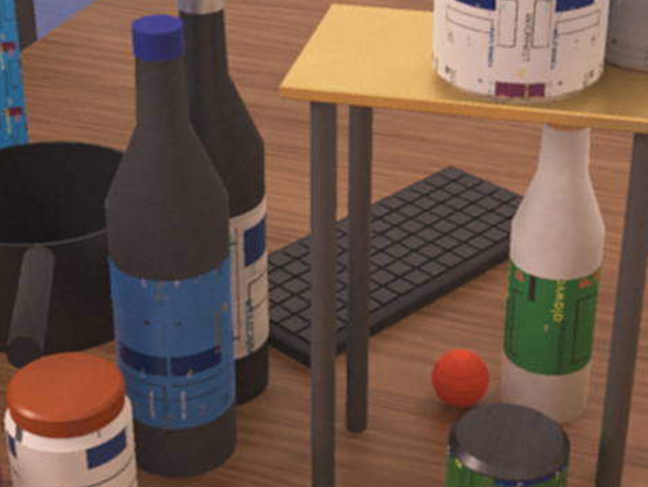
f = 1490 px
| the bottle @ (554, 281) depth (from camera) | 38.3 inches |
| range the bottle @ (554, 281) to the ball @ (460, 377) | 3.9 inches |
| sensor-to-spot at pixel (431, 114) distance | 57.5 inches |
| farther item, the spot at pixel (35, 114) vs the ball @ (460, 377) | The spot at pixel (35, 114) |
